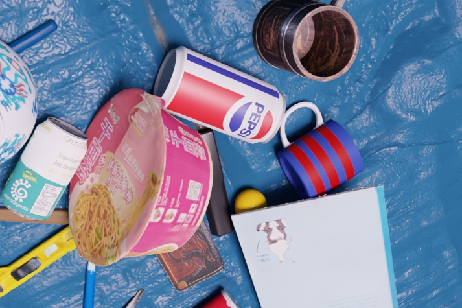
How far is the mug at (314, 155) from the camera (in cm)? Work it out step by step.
Endpoints: (289, 107), (336, 187)
Real size ≈ 11.2 cm
Apparent size = √((336 - 289)² + (187 - 107)²) = 93 px
Focal length ≈ 590 px
Distance = focal length · real size / apparent size = 590 · 11.2 / 93 = 71.1 cm
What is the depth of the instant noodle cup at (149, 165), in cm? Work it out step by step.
Endpoints: (137, 88), (137, 256)
Real size ≈ 17.3 cm
Apparent size = 256 - 88 = 168 px
Distance = focal length · real size / apparent size = 590 · 17.3 / 168 = 60.8 cm
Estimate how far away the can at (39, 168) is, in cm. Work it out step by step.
Endpoints: (69, 123), (18, 215)
Real size ≈ 11.0 cm
Apparent size = √((69 - 18)² + (215 - 123)²) = 105 px
Distance = focal length · real size / apparent size = 590 · 11.0 / 105 = 61.8 cm
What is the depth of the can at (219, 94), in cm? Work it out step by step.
Endpoints: (157, 72), (280, 125)
Real size ≈ 14.6 cm
Apparent size = √((280 - 157)² + (125 - 72)²) = 134 px
Distance = focal length · real size / apparent size = 590 · 14.6 / 134 = 64.3 cm
